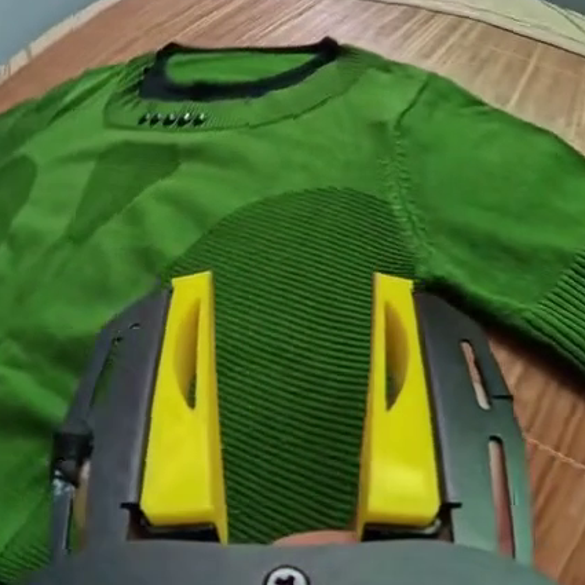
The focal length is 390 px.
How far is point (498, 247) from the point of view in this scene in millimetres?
241

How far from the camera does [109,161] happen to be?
36.5cm

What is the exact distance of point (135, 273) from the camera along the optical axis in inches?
11.03

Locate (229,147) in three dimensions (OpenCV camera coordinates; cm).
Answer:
(-5.8, -13.2, 33.6)

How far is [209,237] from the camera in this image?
286 mm

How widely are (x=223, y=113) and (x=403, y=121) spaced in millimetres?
179

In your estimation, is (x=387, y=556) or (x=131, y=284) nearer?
(x=387, y=556)

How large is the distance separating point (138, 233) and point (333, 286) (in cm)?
16.8

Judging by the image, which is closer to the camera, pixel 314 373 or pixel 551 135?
pixel 314 373

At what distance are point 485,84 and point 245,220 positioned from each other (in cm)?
29.1

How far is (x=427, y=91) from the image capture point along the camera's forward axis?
0.33m

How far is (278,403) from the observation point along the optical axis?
0.712ft

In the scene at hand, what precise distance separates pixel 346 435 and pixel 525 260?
0.16 metres

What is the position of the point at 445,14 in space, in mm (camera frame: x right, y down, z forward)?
(212, -389, 434)

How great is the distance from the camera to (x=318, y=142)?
32.2cm

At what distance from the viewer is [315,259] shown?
262mm

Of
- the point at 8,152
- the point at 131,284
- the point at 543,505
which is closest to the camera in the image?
the point at 543,505

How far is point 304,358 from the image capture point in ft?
0.75

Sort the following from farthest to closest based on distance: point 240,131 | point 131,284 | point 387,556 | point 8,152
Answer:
point 8,152, point 240,131, point 131,284, point 387,556

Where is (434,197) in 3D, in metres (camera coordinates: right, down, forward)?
(0.106, -0.071, 0.272)

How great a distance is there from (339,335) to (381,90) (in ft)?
0.84

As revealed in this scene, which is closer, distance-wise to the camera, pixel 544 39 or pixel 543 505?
pixel 543 505

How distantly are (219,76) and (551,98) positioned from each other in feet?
1.22
